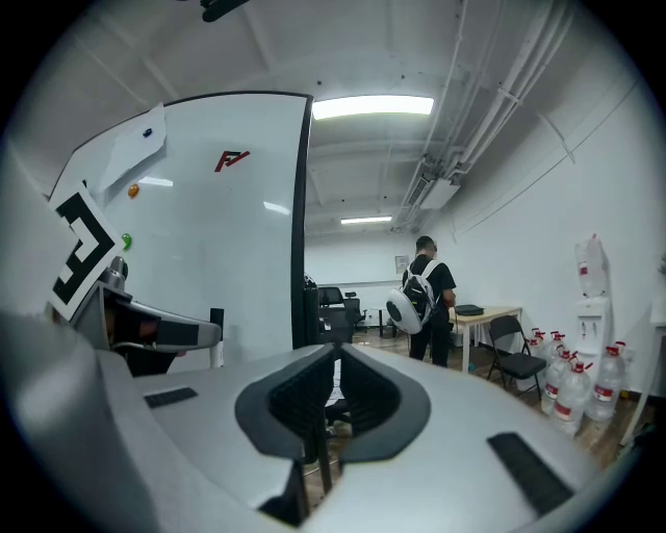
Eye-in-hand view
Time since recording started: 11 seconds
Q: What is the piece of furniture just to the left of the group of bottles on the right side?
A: It is a dark folding chair.
Q: Let me check the distance from the surface at (206, 292) to the point at (218, 355). (in millimetres) Just the number.
A: 106
Q: Find the real distance, not the image one, between the surface at (273, 172) and the surface at (332, 195). (in millimetres) Just the number.
A: 3799
Q: what is distance between the surface at (246, 246) and the surface at (428, 141)
(in millimetres) Just the number.
A: 2547
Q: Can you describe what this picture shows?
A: A wide-angle view past a gripper shows an office-like room with a large whiteboard on the left, a person wearing a backpack near a table, and a chair and large water bottles on the right.
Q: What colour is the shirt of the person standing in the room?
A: Black
Q: How far from the camera would you say the point at (218, 355) is, in millimetres? Just the number.
A: 131
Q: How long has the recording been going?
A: The recording has been going for 11 seconds.
